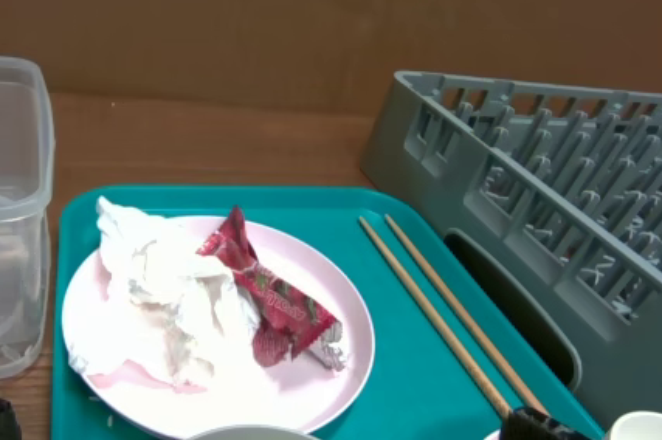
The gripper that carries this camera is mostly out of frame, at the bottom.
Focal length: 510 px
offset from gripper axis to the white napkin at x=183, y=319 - 4.3 centimeters to the left / 8.8 centimeters down
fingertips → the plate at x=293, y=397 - 19.3 centimeters
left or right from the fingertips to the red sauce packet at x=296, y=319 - right
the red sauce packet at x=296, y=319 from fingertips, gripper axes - 2.0 centimeters to the right / 8.8 centimeters down / 16.7 centimeters forward
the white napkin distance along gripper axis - 16.5 centimeters
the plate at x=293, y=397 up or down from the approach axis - down
